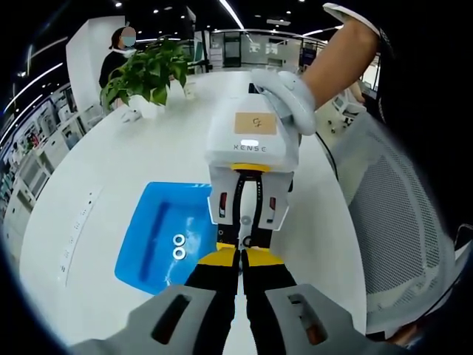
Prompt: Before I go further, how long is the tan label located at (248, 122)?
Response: Roughly 25 mm at its longest.

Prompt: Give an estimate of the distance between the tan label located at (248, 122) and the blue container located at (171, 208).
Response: About 224 mm, straight-line.

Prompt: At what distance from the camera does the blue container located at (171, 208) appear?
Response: Roughly 255 mm from the viewpoint.

